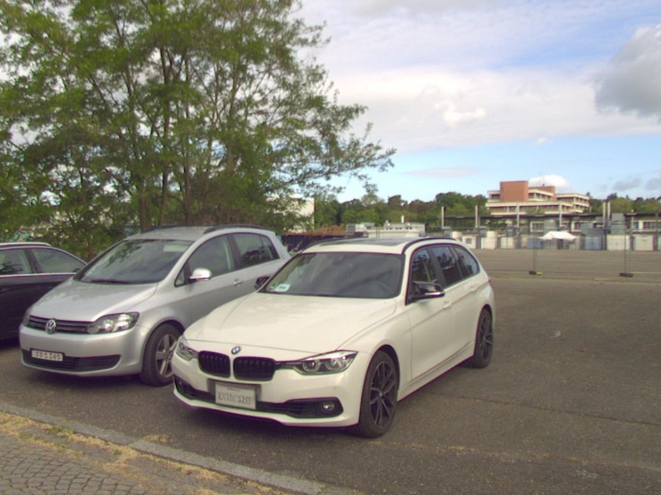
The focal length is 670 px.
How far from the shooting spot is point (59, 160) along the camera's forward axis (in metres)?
15.0

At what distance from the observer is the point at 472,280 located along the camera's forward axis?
24.6ft

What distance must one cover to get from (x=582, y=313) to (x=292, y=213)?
8.04 m

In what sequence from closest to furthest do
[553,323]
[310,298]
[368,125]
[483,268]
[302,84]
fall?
[310,298] < [483,268] < [553,323] < [302,84] < [368,125]

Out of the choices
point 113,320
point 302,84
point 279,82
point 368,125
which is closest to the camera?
point 113,320

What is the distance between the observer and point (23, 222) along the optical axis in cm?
1233

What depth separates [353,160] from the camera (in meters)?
19.7

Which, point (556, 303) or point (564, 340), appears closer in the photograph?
point (564, 340)

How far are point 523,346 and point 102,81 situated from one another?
9335mm

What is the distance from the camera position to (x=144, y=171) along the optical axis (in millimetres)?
13450

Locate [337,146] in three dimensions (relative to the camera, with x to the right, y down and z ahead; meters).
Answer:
(0.19, -2.96, 20.49)

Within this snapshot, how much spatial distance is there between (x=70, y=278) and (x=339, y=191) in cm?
1063

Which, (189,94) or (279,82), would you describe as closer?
(189,94)

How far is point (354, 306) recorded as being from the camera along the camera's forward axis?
5.50m

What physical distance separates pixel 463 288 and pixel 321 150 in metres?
11.8

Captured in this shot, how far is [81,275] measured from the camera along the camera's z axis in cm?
769

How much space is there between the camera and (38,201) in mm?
12815

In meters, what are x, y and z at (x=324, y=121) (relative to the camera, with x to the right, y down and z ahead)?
(-0.21, -3.63, 20.10)

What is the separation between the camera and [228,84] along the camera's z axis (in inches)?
770

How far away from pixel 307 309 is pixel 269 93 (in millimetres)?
14666

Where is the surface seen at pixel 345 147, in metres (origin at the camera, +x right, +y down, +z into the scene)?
(0.36, -2.58, 18.08)

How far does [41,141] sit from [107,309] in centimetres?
1190

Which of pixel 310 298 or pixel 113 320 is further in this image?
pixel 113 320
